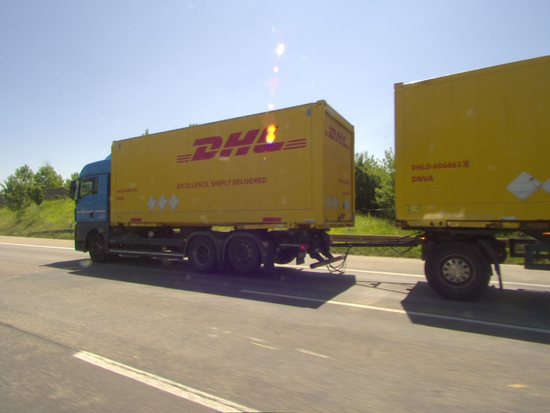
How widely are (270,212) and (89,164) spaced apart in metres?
7.77

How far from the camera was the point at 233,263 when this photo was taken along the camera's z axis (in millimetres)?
8996

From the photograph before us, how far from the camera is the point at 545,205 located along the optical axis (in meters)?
5.71

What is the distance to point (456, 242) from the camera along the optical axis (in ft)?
21.9

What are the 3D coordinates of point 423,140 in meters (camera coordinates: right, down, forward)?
(2.79, -1.20, 6.58)

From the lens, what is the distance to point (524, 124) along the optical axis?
5852 millimetres

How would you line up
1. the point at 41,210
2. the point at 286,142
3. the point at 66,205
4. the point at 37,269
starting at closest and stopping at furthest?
the point at 286,142 < the point at 37,269 < the point at 66,205 < the point at 41,210

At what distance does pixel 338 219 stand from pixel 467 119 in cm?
322

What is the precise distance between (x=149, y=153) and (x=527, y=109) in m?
9.12

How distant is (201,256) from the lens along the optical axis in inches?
365

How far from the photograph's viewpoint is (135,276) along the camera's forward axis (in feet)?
28.1

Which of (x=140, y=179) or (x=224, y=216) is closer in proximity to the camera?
(x=224, y=216)

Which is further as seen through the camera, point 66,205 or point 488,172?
point 66,205

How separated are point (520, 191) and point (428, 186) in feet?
4.52

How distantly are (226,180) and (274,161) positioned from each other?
1.45m

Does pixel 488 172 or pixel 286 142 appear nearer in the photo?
pixel 488 172

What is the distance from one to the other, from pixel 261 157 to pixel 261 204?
1.10 metres

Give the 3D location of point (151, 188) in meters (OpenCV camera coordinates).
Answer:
(-3.77, -0.53, 10.10)

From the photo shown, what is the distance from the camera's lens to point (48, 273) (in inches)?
350

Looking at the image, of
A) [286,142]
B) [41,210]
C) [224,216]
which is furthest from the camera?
[41,210]

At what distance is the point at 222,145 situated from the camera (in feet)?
29.0

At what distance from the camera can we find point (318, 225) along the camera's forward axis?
7.54 meters

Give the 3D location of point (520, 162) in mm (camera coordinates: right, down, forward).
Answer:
(4060, -701, 5873)
